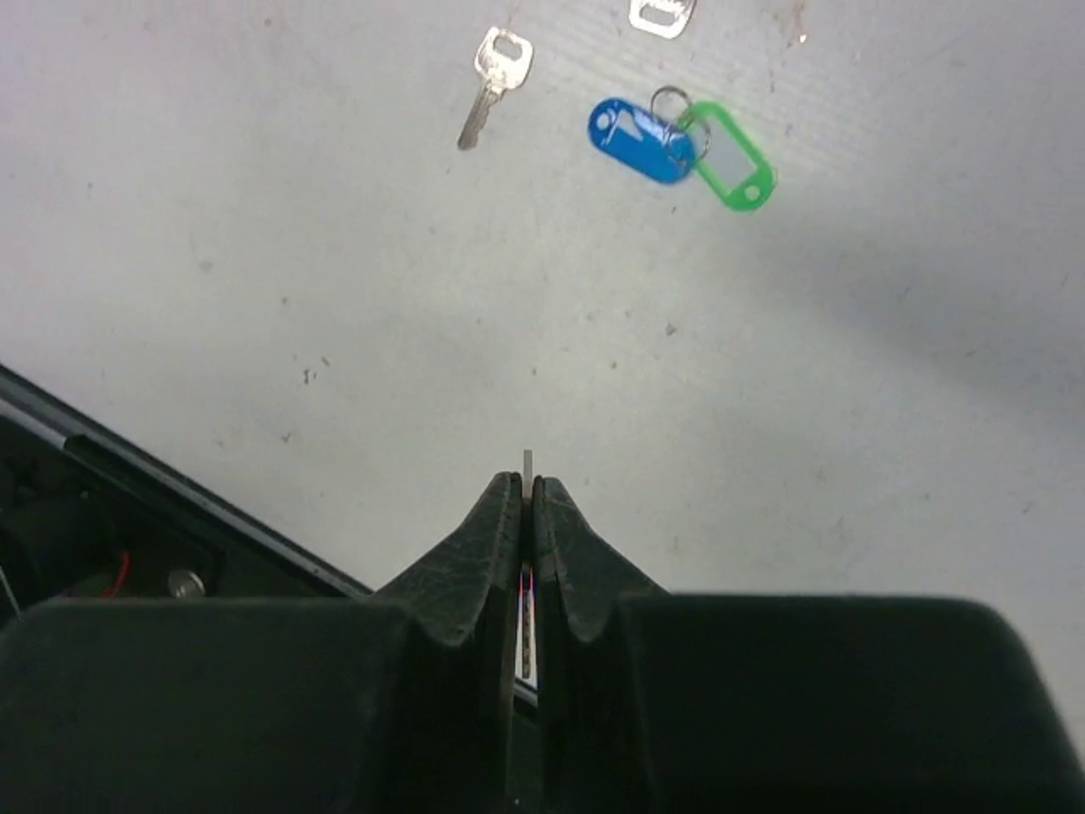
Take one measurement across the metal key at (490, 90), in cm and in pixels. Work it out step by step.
Actual size ≈ 5.2 cm
Endpoints: (467, 150), (514, 33)
Apparent size = sqrt((514 - 467)^2 + (150 - 33)^2) = 126 px
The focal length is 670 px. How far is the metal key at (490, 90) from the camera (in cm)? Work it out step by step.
Depth = focal length * actual size / apparent size = 670 * 5.2 / 126 = 27.7 cm
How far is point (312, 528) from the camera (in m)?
0.40
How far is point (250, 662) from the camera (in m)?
0.03
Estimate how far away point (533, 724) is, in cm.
39.5
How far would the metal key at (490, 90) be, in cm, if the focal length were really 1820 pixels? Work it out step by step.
Depth = focal length * actual size / apparent size = 1820 * 5.2 / 126 = 75.1 cm
